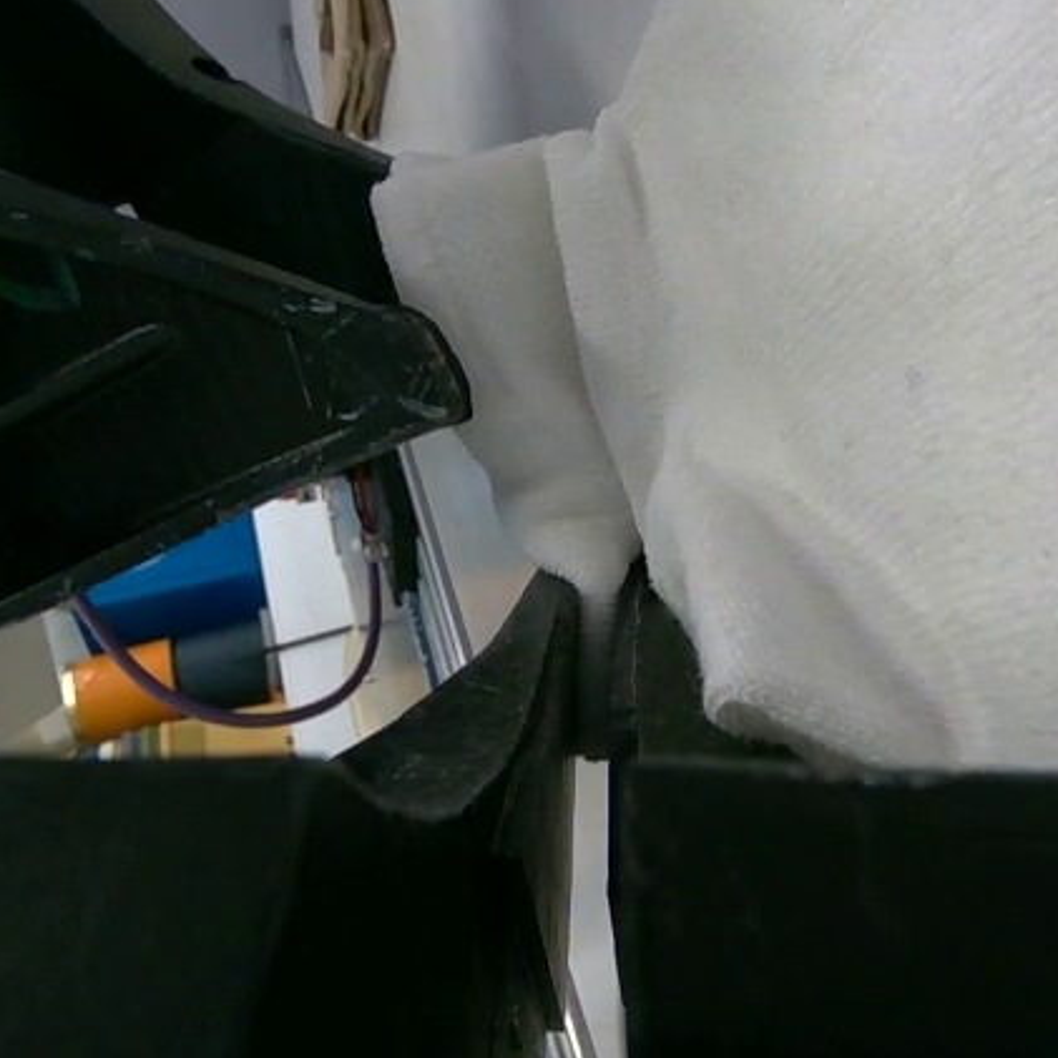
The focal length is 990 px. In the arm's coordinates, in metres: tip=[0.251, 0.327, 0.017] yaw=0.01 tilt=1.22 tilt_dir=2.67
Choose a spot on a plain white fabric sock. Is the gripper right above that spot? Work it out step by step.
Plain white fabric sock: pixel (971, 322)
Spot straight below the gripper: (628, 575)
Error right in the image ≈ 0.064 m
Error up in the image ≈ 0.056 m
Image right, in the arm's axes = (cos(yaw), sin(yaw)) = (cos(0.01), sin(0.01)) = (1.000, 0.010)
Image up, in the arm's axes = (-sin(yaw), cos(yaw)) = (-0.010, 1.000)
Move = error right × image right + error up × image up = 0.064 × (1.000, 0.010) + 0.056 × (-0.010, 1.000) = (0.063, 0.057) m
New position = tip + move = (0.251, 0.327) + (0.063, 0.057) = (0.314, 0.384) m
Distance to move = √(0.063² + 0.057²) = 0.085 m
Lined up (within 0.02 m)? 0.085 ≥ 0.02, so no
